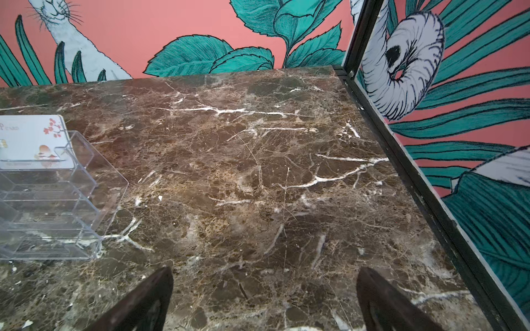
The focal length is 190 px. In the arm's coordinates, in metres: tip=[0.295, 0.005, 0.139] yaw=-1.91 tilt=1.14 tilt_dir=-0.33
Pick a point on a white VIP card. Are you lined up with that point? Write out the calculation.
White VIP card: pixel (43, 139)
Where the gripper would land if lowered straight down: (263, 304)
Error right in the image ≈ -0.239 m
Error up in the image ≈ 0.134 m
Image right, in the arm's axes = (cos(yaw), sin(yaw)) = (cos(-1.91), sin(-1.91)) = (-0.333, -0.943)
Image up, in the arm's axes = (-sin(yaw), cos(yaw)) = (0.943, -0.333)
Move = error right * image right + error up * image up = -0.239 * (-0.333, -0.943) + 0.134 * (0.943, -0.333) = (0.206, 0.181) m
Target = tip + move = (0.295, 0.005) + (0.206, 0.181) = (0.501, 0.186) m
Length of the move = sqrt(0.206^2 + 0.181^2) = 0.274 m
Lined up (within 0.02 m)? 0.274 >= 0.02, so no
